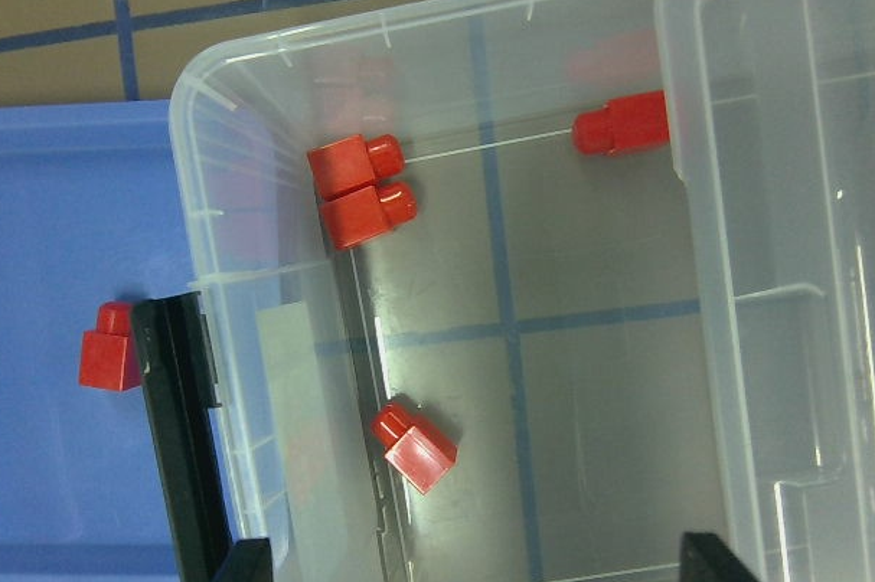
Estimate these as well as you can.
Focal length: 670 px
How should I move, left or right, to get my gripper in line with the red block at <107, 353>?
left

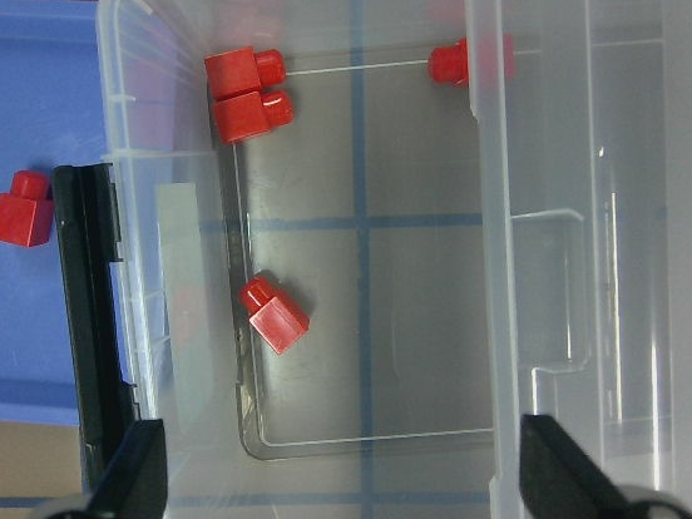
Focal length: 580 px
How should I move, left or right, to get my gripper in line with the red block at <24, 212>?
left

